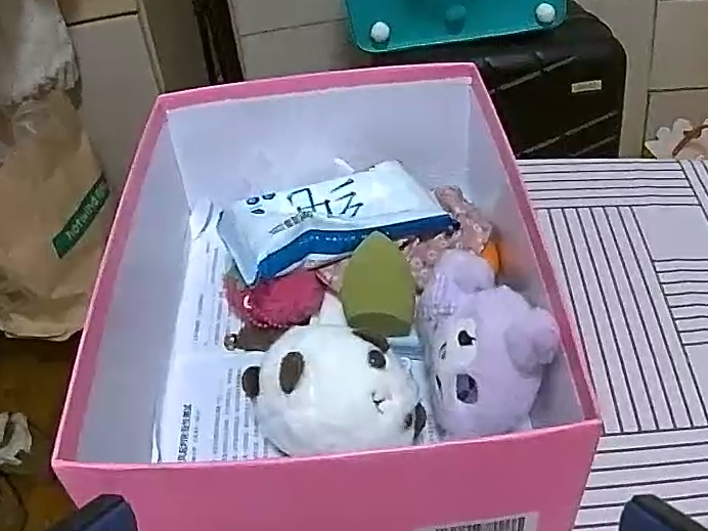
Prompt: Which direction would be a mistaken instruction for sliding from the purple plush at pixel x=489, y=346 over to the white-blue pack in this image, left or right?
Response: right

Prompt: In pixel coordinates where y counts downward from the top row, which of the white-blue pack or the purple plush at pixel x=489, y=346 has the larger y value?
Response: the purple plush

Prompt: Measuring each object's horizontal distance from the right edge of the image, which is closer, the white-blue pack or the purple plush at pixel x=489, y=346?
Response: the purple plush

